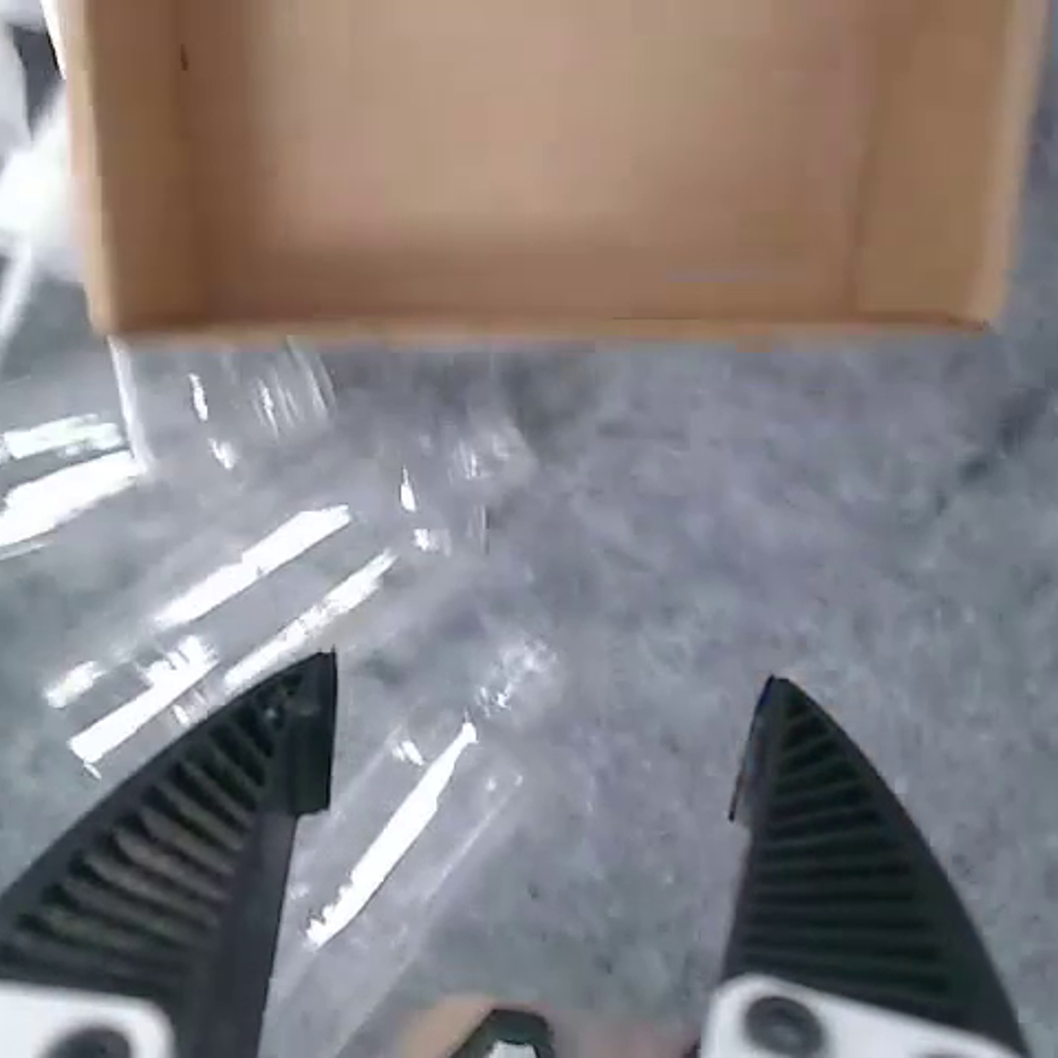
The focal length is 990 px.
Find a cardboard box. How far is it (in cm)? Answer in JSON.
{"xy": [554, 155], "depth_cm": 21.9}
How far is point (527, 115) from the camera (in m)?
0.22
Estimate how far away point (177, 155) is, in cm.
21.6
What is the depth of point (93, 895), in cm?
8.8
